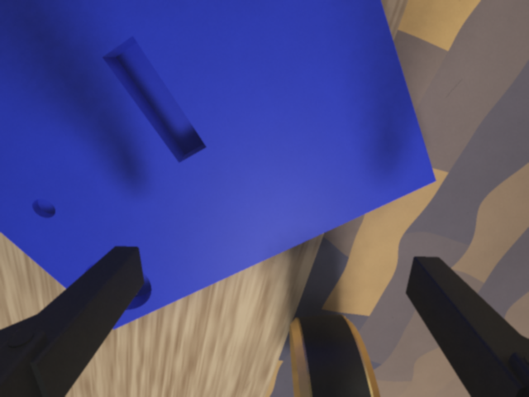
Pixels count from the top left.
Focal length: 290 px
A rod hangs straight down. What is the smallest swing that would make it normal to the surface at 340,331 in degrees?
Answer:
77
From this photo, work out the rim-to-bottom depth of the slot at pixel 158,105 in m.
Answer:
0.012
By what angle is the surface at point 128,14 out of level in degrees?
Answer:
0
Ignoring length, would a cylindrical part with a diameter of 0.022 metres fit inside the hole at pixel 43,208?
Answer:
Nope.
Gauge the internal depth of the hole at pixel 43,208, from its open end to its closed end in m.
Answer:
0.004
